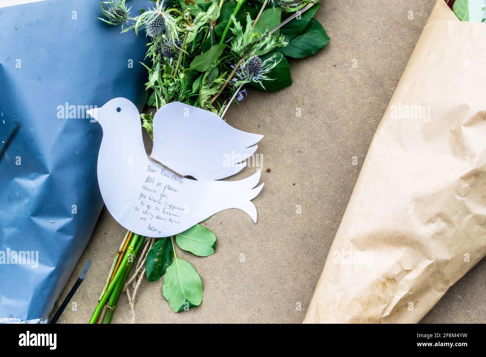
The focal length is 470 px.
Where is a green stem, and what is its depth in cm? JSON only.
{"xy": [114, 279], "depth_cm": 49.0}
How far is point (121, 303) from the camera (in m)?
0.51
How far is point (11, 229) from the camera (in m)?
0.47
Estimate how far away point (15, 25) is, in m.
0.45
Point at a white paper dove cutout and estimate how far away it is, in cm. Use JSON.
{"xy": [179, 152], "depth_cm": 48.5}
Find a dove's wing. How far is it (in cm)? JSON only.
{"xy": [199, 143], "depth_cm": 48.6}
